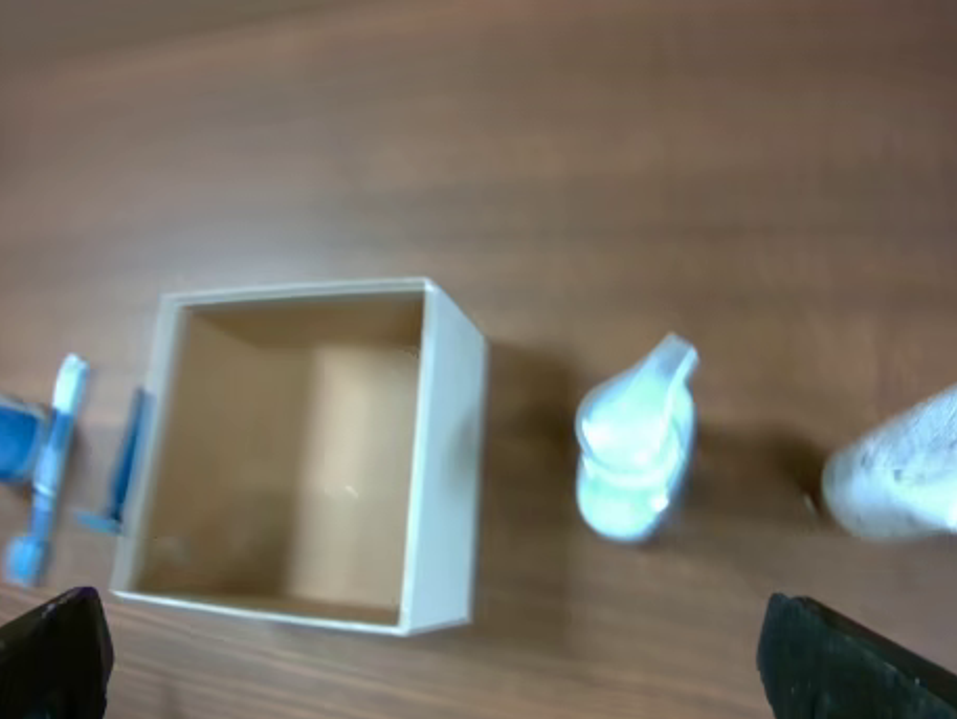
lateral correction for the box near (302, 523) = left
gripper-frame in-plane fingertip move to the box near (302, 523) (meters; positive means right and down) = [-0.107, 0.221]
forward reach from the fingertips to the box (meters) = 0.319
